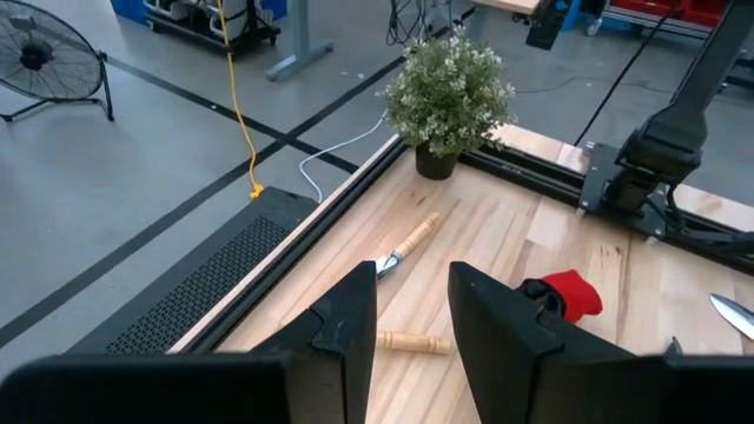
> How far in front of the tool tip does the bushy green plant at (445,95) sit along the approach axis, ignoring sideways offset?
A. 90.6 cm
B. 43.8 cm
B. 43.8 cm
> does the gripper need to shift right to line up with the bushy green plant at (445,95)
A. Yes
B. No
A. Yes
